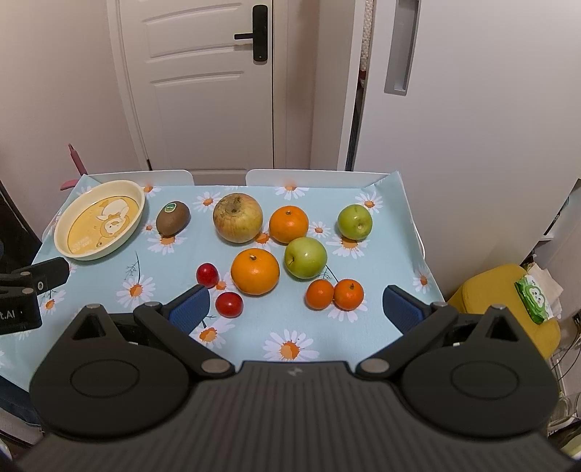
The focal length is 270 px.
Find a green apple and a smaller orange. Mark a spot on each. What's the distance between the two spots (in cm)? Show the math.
Green apple: pixel (305, 254), depth ≈ 33.4 cm
Smaller orange: pixel (319, 292), depth ≈ 31.2 cm
Difference in the image plane ≈ 4.6 cm
Depth difference = 33.4 - 31.2 = 2.2 cm
Distance = √(difference in the image plane² + depth difference²) = √(4.6² + 2.2²) = 5.1 cm
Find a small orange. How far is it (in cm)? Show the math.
Location: (348, 295)
Opposite edges: (333, 295), (363, 295)
Size in the image = 363 - 333 = 30 px
Actual size ≈ 3.7 cm
Distance = focal length · actual size / size in the image = 270 · 3.7 / 30 = 33.3 cm
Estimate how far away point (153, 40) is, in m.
0.946
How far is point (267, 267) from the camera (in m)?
0.321
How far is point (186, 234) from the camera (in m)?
0.412
